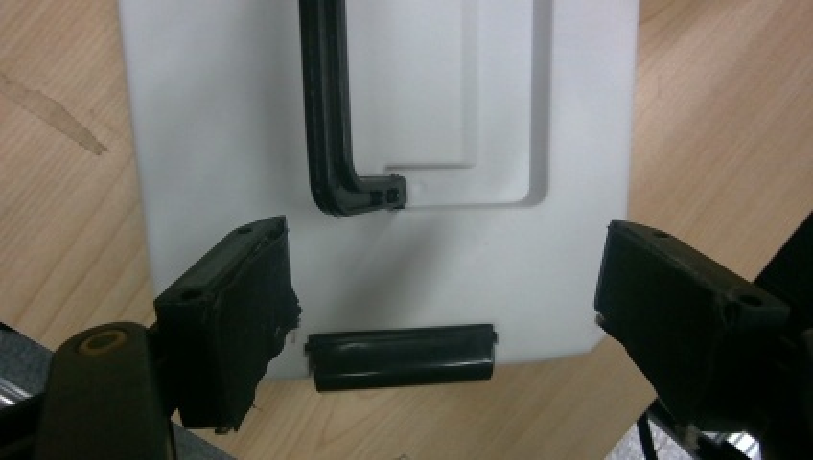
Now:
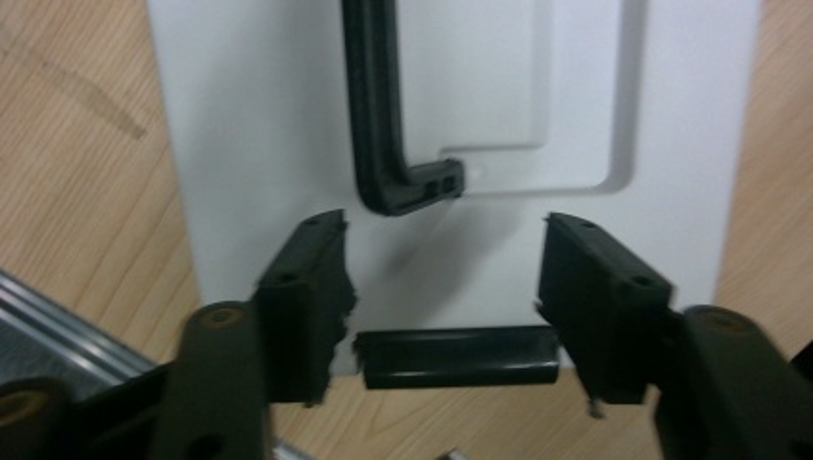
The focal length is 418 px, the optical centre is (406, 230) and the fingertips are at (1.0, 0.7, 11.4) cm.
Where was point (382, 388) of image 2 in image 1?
[332, 389]
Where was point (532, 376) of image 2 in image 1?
[469, 373]
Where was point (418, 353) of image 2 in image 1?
[367, 354]
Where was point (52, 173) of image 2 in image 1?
[5, 185]
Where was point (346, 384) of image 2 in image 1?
[297, 387]
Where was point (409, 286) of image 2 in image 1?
[359, 290]
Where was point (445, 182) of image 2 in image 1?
[389, 193]
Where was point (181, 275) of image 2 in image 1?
[135, 287]
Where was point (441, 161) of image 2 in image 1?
[386, 176]
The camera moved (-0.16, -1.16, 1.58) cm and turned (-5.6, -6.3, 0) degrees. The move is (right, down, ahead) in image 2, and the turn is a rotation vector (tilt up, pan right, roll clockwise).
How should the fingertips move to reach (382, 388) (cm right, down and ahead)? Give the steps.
Match in image 1: (332, 389)
Lens distortion: small
Without the rotation = (332, 389) rotated by (5.6, 6.3, 0) degrees = (380, 342)
Parallax in y = 342 - 388 = -46 px
Pixels from centre = 342 - 230 = 112 px
Depth = (focal length * move down - pixels from centre * move ahead) / parallax = (418 * (-1.16) - 112 * 1.58) / (-46) = (-484.88 - 176.96) / (-46) = -661.84 / (-46) = 14.4 cm
Right of the camera = (x - centre x) * depth / focal length = (382 - 406) * 14.4 / 418 = -0.8 cm
Down from the camera = (y - centre y) * depth / focal length = (388 - 230) * 14.4 / 418 = 5.4 cm
From the fingertips = (right, down, depth) - fingertips = (-0.8, 5.4, 14.4) - (1.0, 0.7, 11.4) = (-1.8, 4.7, 3.0) cm
Is that point where the fingertips would close? no
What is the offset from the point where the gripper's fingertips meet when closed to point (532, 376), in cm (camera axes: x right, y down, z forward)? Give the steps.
Match in image 1: (469, 373)
Lens distortion: small
Without the rotation = (469, 373) rotated by (5.6, 6.3, 0) degrees = (515, 331)
Parallax in y = 331 - 376 = -45 px
Pixels from centre = 331 - 230 = 101 px
Depth = (focal length * move down - pixels from centre * move ahead) / parallax = (418 * (-1.16) - 101 * 1.58) / (-45) = (-484.88 - 159.58) / (-45) = -644.46 / (-45) = 14.3 cm
Right of the camera = (x - centre x) * depth / focal length = (532 - 406) * 14.3 / 418 = 4.3 cm
Down from the camera = (y - centre y) * depth / focal length = (376 - 230) * 14.3 / 418 = 5.0 cm
From the fingertips = (right, down, depth) - fingertips = (4.3, 5.0, 14.3) - (1.0, 0.7, 11.4) = (3.3, 4.3, 2.9) cm
Is that point where the fingertips would close? no
